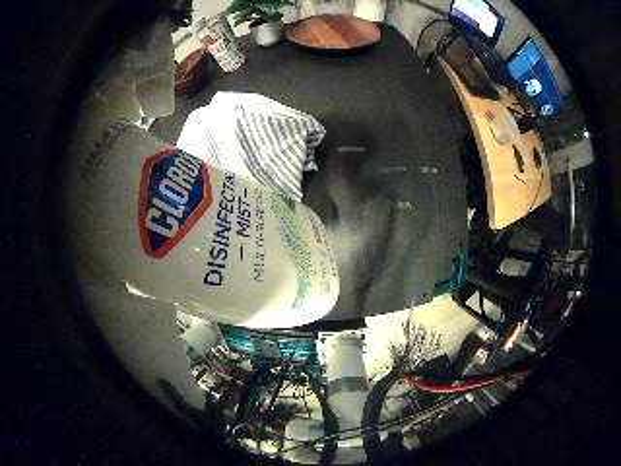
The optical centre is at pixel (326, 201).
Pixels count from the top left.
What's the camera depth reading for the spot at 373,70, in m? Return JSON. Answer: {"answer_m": 0.273}
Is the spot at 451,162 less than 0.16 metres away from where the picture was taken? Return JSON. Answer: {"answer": false}
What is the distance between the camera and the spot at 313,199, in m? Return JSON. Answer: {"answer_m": 0.246}
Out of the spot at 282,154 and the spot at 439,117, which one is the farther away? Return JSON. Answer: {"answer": "spot at 439,117"}
